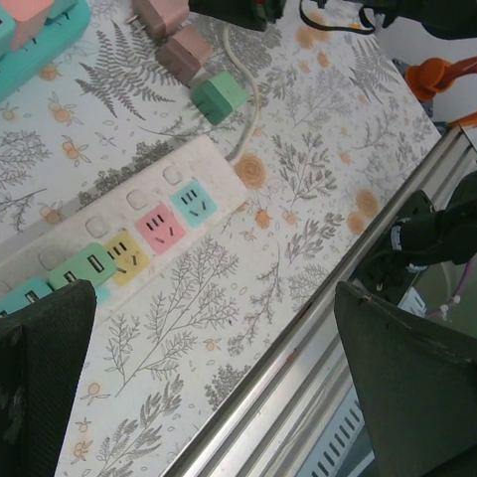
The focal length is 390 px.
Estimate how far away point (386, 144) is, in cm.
55.9
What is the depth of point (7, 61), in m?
0.300
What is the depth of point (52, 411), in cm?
11.1
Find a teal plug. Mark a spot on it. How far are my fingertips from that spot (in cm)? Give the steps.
Where the fingertips would meet: at (213, 288), depth ≈ 14.9 cm
Teal plug: at (219, 96), depth ≈ 40.2 cm
Ahead = object depth - fingertip depth = 40.2 - 14.9 = 25.3 cm
Right of the fingertips ≈ 0.8 cm
Down from the fingertips ≈ -16.6 cm
Straight-line distance = sqrt(ahead^2 + right^2 + down^2) = sqrt(25.3^2 + 0.8^2 + (-16.6)^2) = 30.3 cm
